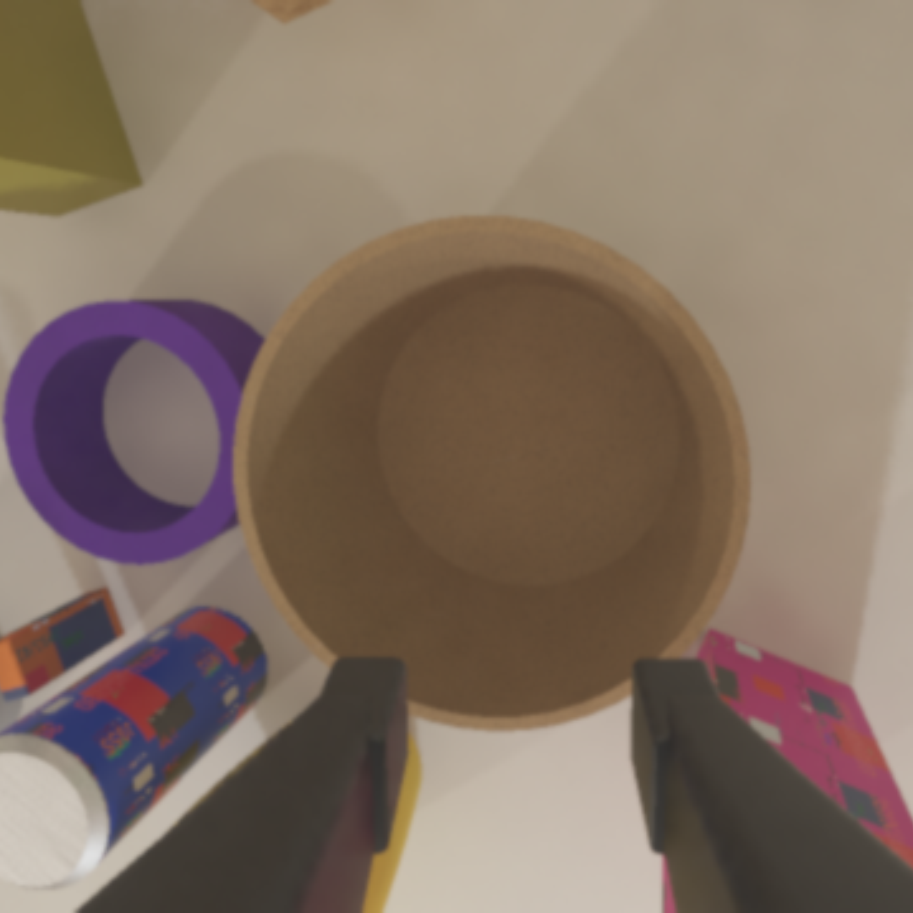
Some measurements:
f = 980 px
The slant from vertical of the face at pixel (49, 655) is 0 deg.
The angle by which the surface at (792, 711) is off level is 90 deg.
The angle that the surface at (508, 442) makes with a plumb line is 90 deg.
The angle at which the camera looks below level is 74 deg.
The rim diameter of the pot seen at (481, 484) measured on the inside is 6 in.
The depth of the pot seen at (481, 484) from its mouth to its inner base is 4 in.
